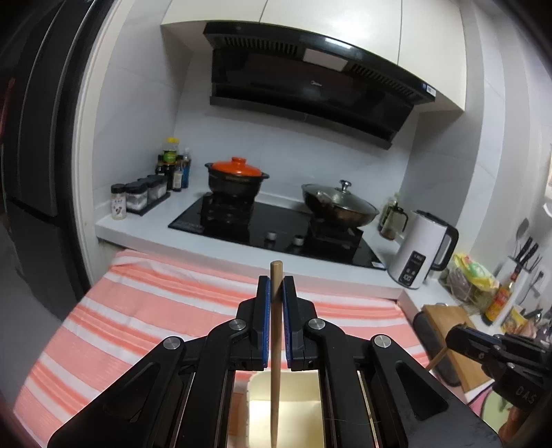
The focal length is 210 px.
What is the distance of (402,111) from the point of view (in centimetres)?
73.7

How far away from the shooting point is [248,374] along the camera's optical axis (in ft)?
1.042

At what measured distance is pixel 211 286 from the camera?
19.68 inches

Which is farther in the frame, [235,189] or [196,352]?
[235,189]

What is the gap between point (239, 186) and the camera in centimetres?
73.7

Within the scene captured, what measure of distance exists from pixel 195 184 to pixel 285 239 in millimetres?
656

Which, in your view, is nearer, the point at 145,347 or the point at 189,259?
the point at 145,347

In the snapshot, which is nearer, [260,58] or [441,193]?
[260,58]

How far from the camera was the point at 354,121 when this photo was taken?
2.802 ft

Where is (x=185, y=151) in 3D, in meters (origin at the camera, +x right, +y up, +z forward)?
(-0.441, 0.380, 0.949)

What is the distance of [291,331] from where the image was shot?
8.6 cm

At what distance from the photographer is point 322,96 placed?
0.750m

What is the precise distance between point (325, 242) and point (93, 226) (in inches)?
33.13

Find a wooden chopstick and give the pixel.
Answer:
(275, 348)

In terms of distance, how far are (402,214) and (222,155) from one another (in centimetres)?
98.6

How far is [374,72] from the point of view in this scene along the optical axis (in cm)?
54.3

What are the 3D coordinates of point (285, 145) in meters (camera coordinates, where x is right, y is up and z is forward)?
(0.056, 0.416, 1.024)

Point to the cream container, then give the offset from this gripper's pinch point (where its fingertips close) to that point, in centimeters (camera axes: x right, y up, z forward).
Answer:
(286, 396), offset (2.1, -23.5, 13.1)

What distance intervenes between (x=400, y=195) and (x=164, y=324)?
1.239 meters
